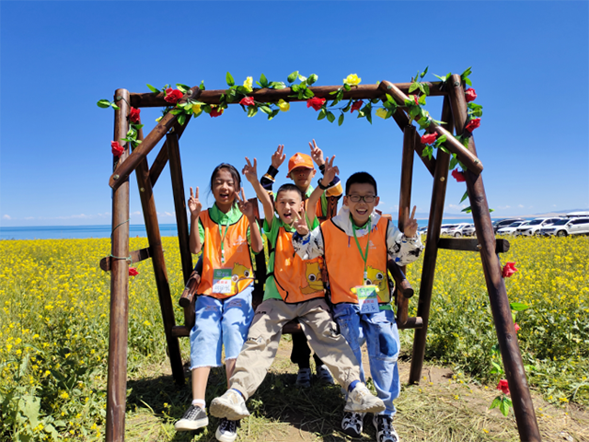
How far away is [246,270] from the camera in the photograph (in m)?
2.98

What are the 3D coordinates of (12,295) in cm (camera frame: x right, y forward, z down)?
(-375, 444, 98)

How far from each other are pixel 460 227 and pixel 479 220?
1359 inches

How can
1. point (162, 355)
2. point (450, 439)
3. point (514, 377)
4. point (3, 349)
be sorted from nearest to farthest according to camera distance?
point (514, 377)
point (450, 439)
point (3, 349)
point (162, 355)

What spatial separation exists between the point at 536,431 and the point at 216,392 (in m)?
2.40

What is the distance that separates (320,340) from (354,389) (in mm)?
438

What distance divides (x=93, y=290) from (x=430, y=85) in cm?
458

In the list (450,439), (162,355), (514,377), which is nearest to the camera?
(514,377)

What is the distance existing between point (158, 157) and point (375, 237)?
211cm

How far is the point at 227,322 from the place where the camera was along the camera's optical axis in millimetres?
2623

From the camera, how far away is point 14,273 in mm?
5555

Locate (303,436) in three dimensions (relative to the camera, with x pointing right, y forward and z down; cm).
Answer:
(7, 249, 160)

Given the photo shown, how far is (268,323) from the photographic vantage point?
2623 millimetres

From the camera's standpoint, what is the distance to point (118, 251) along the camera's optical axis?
2.34 metres

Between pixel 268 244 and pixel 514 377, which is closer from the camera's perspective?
pixel 514 377

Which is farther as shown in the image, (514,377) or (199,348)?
(199,348)

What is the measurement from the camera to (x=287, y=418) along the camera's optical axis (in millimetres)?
2729

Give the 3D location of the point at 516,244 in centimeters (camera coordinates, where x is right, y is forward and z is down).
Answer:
(657, 988, 69)

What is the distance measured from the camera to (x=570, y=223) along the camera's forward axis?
77.1 ft

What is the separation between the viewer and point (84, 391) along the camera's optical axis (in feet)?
8.26

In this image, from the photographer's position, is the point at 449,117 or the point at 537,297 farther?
the point at 537,297

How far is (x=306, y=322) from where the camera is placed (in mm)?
2689

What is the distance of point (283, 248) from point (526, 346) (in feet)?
9.28
